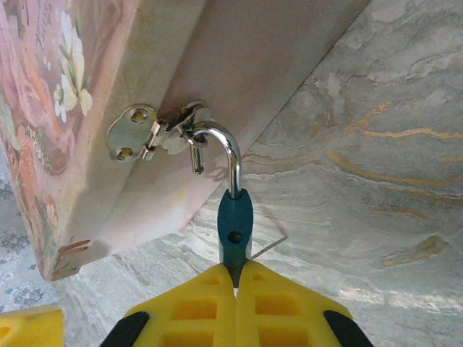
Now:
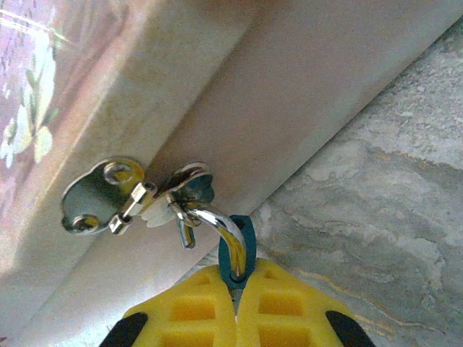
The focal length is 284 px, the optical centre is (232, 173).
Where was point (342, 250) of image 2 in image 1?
[441, 88]
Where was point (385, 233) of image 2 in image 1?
out of view
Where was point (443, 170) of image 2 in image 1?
out of view
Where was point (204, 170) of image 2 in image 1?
moved
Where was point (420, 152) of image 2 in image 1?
out of view
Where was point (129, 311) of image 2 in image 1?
on the gripper
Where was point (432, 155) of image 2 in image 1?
out of view
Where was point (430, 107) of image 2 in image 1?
out of view
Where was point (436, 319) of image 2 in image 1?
out of view
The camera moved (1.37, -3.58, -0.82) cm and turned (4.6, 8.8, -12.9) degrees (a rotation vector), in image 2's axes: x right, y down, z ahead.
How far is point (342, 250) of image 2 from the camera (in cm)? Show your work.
Same point in image 1: (441, 88)
Lens distortion: small
Without the rotation = (441, 88) rotated by (-4.6, -8.8, 12.9) degrees = (388, 158)
Shift in y = 158 - 250 = -92 px
Pixels from centre = 158 - 173 = -15 px
Depth = (focal length · move down - pixels from centre · move ahead) / shift = (284 · (-3.58) - (-15) · (-0.82)) / (-92) = (-1016.72 - 12.3) / (-92) = -1029.02 / (-92) = 11.2 cm
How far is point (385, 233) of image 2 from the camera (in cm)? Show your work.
Same point in image 1: out of view, so can't triangulate
Depth ≈ 10.2 cm
